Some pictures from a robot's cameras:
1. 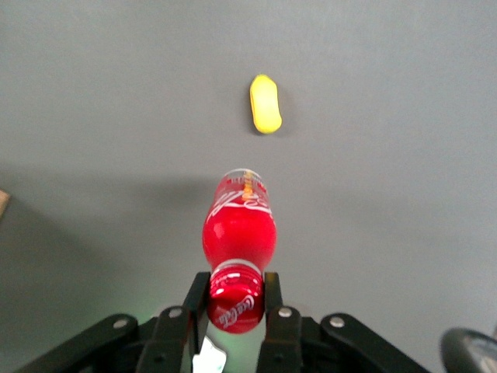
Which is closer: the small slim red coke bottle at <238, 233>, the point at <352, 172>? the small slim red coke bottle at <238, 233>
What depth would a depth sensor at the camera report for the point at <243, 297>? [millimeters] 129 millimeters
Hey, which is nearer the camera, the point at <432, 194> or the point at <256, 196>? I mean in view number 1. the point at <256, 196>
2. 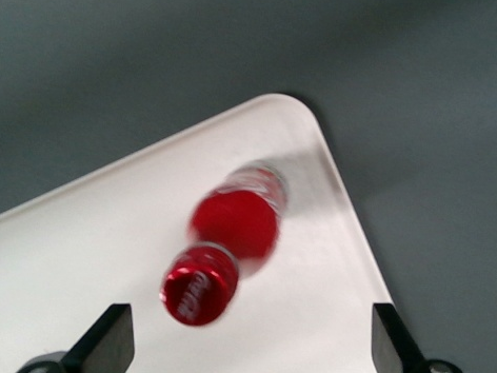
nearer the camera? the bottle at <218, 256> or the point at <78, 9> the bottle at <218, 256>
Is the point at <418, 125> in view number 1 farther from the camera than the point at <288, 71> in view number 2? yes
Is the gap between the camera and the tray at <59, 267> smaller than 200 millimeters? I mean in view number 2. no
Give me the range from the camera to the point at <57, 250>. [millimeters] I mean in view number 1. 530 millimeters
